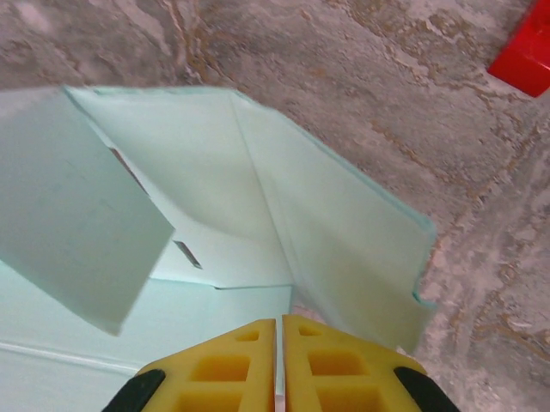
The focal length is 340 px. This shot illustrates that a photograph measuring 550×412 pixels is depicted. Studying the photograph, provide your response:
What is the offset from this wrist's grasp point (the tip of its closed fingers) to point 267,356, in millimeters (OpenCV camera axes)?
(-3, -4, -24)

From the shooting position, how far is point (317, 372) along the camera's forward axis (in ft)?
0.238

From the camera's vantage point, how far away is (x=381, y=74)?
7.98 inches

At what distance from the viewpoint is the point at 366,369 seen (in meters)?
0.064

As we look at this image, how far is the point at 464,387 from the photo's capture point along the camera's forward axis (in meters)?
0.183

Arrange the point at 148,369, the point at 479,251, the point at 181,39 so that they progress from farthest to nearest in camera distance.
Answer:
the point at 181,39 → the point at 479,251 → the point at 148,369

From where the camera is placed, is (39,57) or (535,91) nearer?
(535,91)

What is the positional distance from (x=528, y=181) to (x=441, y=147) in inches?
2.05

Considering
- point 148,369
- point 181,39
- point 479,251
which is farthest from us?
point 181,39

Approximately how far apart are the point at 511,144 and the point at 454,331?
112 mm

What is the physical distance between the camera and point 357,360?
0.228 ft

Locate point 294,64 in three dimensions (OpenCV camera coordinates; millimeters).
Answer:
(11, -88, 208)

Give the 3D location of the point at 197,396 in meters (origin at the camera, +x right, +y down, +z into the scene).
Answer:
(-0.014, 0.034, 0.059)

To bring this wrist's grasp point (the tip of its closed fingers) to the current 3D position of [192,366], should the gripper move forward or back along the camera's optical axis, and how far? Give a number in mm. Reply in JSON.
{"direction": "back", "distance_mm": 27}

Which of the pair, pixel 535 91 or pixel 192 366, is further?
pixel 535 91

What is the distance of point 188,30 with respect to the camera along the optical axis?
0.216 metres

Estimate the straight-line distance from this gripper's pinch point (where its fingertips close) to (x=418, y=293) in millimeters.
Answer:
125

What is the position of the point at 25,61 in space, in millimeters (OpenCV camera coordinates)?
(-170, -98, 225)

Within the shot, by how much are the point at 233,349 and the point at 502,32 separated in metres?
0.234

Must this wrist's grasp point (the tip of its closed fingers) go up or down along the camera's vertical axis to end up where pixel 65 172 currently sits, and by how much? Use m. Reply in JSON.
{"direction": "up", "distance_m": 0.043}

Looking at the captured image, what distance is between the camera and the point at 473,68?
19.8cm

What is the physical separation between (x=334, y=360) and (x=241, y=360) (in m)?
0.020

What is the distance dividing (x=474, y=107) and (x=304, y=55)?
0.106m

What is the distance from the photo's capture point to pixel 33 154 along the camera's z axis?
0.069 metres

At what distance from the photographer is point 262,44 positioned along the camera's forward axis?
21.1 centimetres
